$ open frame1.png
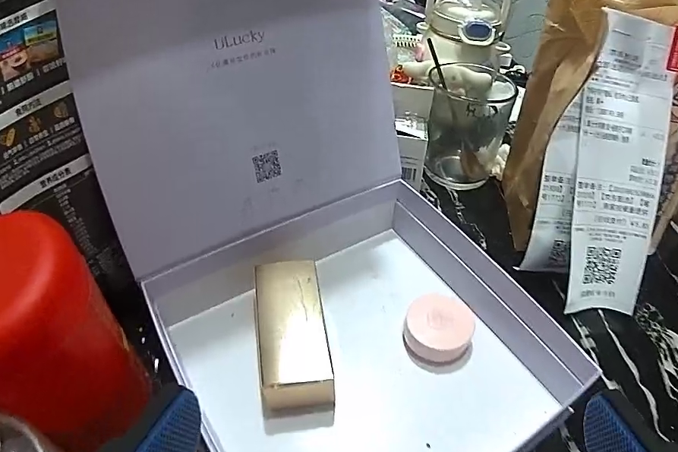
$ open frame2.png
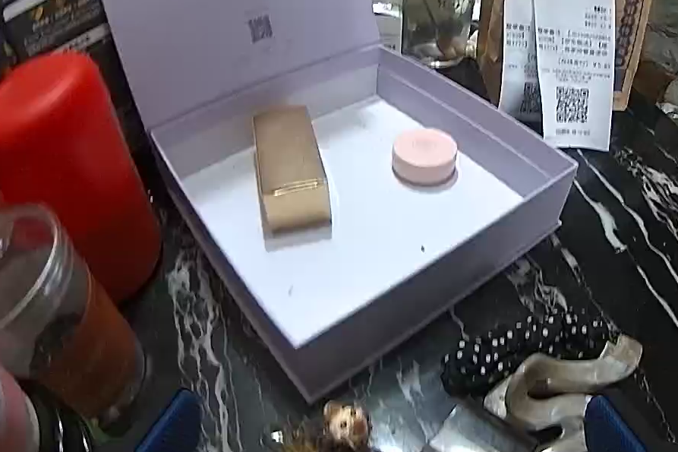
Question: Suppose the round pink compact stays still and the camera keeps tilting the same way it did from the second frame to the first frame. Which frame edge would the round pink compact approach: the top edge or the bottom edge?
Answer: the bottom edge

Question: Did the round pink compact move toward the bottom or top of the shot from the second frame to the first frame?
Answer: bottom

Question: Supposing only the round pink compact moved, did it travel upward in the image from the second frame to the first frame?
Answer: no

